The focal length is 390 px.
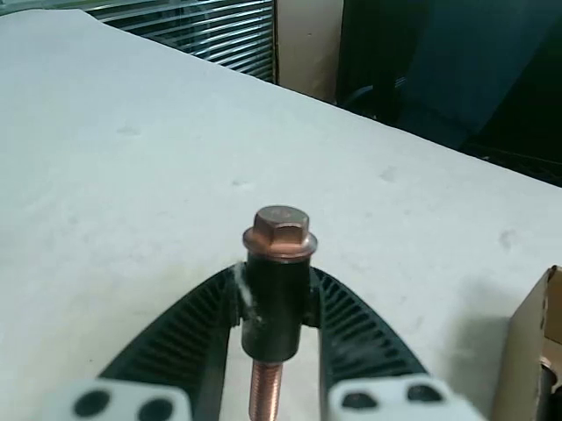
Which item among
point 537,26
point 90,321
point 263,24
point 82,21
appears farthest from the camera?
point 263,24

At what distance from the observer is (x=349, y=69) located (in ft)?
5.718

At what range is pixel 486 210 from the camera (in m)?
0.349

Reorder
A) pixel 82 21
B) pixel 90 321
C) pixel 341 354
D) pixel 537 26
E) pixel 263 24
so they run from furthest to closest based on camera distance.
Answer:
pixel 263 24, pixel 82 21, pixel 537 26, pixel 90 321, pixel 341 354

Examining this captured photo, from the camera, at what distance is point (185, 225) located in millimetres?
291

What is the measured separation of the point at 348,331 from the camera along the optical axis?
100mm

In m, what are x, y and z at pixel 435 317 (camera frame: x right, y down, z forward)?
(0.093, 0.068, 0.252)

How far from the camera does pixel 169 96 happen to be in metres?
0.450

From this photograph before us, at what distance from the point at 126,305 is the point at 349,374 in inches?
7.25

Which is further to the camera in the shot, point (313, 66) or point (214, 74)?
point (313, 66)

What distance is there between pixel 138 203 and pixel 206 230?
0.060 meters

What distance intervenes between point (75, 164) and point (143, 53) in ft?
0.892

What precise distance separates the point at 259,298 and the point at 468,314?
0.192m

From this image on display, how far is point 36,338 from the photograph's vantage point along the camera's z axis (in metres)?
0.211

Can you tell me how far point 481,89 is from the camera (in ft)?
1.484

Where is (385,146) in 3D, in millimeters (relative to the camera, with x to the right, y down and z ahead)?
(103, -69, 420)

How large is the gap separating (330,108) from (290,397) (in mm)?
354

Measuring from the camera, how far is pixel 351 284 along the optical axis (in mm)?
265

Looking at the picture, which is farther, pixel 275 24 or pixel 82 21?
pixel 275 24

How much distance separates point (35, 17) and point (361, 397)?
2.463ft

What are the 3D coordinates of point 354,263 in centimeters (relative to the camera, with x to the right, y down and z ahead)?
(4.6, 3.7, 28.0)

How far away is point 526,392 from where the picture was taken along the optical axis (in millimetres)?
174

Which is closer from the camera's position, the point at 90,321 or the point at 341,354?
the point at 341,354
